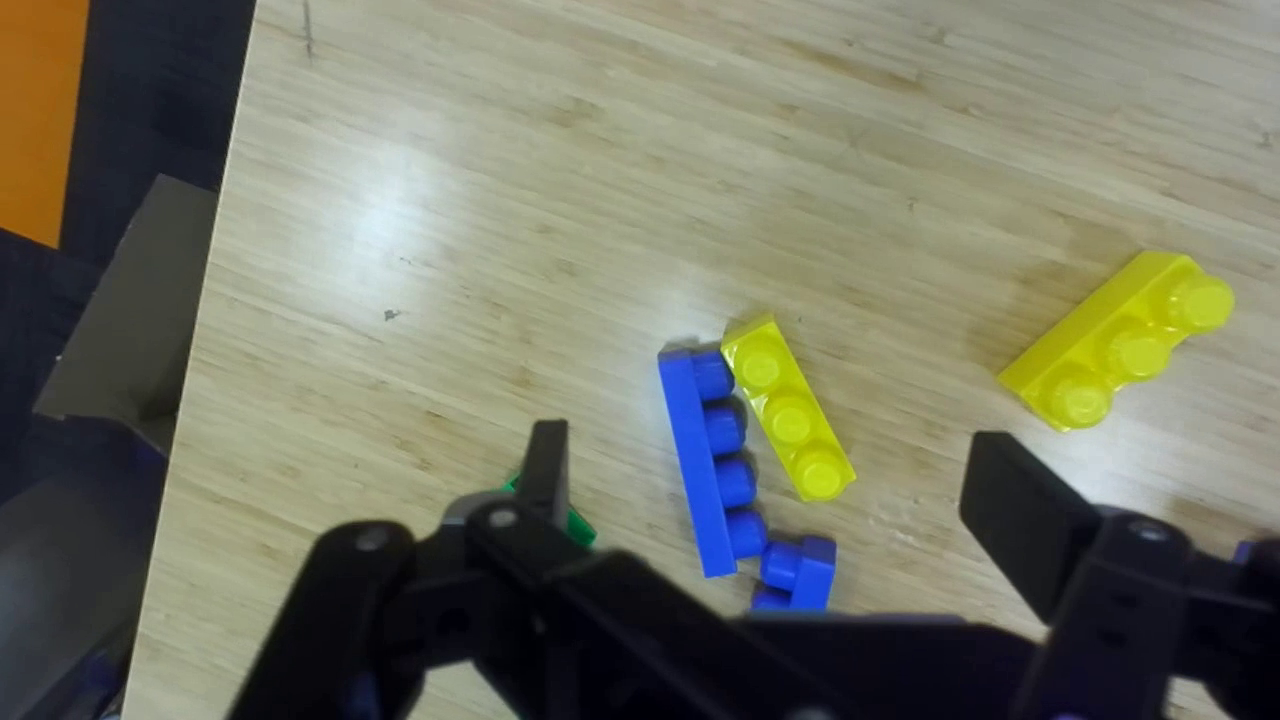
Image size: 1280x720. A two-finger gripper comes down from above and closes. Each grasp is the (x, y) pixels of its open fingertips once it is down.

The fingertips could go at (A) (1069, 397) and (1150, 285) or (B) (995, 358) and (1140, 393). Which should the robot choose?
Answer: B

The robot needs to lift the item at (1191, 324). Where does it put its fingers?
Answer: [[1064, 296], [1153, 389]]

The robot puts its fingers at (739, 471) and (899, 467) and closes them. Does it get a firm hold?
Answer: Yes

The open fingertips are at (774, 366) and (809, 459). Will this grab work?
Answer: No

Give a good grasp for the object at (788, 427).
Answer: [[744, 427], [832, 383]]

